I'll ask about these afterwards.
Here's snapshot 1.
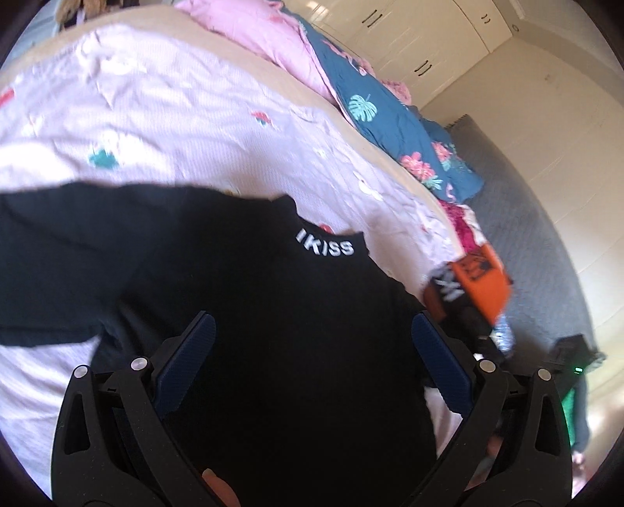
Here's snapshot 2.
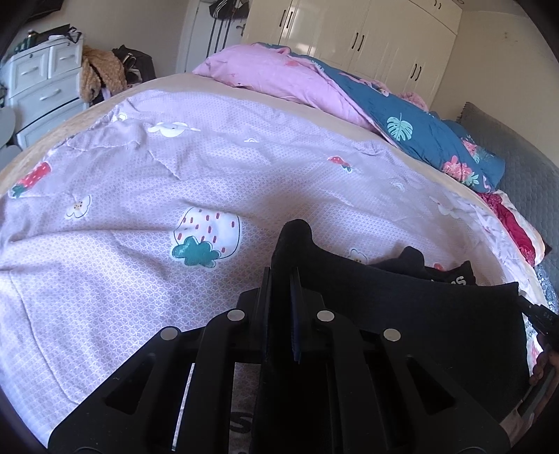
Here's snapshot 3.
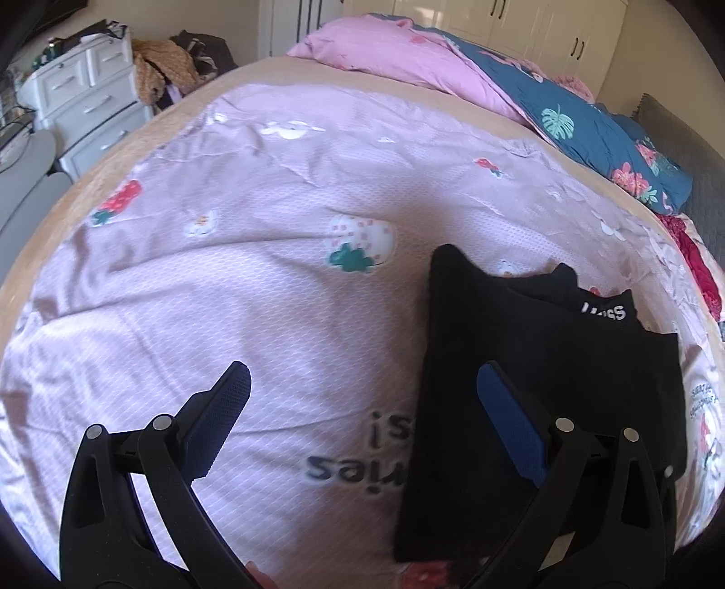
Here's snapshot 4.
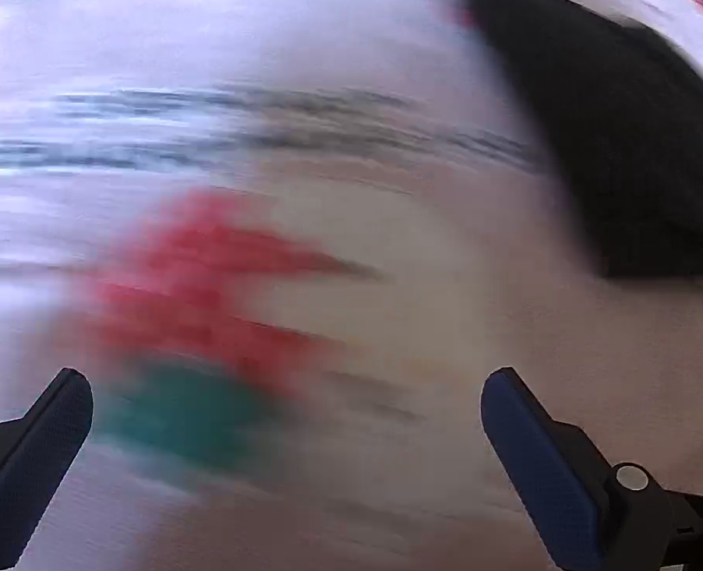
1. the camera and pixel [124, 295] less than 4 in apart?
no
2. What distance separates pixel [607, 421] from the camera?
The depth is 6.3 in.
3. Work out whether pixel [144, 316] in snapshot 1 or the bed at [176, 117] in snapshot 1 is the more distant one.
The bed at [176, 117] in snapshot 1 is the more distant one.
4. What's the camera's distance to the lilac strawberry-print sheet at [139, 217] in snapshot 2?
6.5 in from the camera.
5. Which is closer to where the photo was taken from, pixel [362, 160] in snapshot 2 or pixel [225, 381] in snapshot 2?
pixel [225, 381] in snapshot 2
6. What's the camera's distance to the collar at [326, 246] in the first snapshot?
12.8 in, roughly.
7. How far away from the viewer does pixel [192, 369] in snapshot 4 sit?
Somewhere near 5.5 in.
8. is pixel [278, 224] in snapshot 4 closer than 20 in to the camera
yes
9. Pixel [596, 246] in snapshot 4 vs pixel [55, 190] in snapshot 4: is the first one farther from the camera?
yes
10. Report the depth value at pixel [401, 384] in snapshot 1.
That's 11.1 in.
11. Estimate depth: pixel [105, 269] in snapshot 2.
It's roughly 4.6 in from the lens.
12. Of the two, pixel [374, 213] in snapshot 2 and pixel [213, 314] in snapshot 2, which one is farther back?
Farther: pixel [374, 213] in snapshot 2
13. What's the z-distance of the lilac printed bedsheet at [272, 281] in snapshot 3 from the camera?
The camera is 7.5 in from the lilac printed bedsheet at [272, 281] in snapshot 3.
